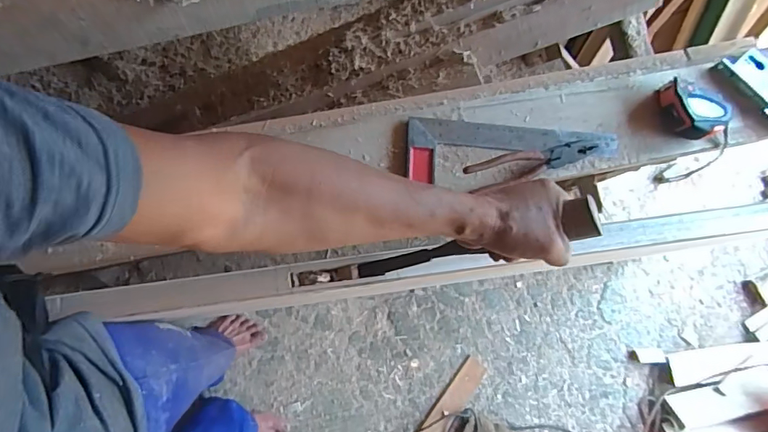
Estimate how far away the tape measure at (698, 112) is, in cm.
65.7
